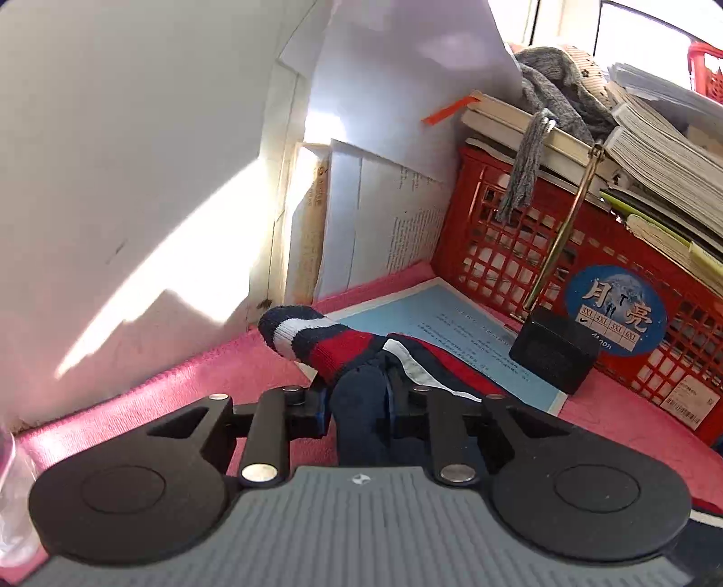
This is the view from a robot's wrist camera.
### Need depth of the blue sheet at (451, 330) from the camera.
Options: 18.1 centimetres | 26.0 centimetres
26.0 centimetres

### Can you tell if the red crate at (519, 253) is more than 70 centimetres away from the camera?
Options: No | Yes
No

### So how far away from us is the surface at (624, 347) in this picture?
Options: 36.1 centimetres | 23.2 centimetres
23.2 centimetres

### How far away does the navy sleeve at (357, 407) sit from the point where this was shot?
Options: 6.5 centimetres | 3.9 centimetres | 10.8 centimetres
10.8 centimetres

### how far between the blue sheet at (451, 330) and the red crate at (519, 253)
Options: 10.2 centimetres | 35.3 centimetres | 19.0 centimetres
10.2 centimetres

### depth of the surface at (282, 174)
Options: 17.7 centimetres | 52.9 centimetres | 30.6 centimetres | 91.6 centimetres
17.7 centimetres

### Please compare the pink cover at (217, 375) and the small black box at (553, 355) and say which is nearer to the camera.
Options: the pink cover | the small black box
the pink cover

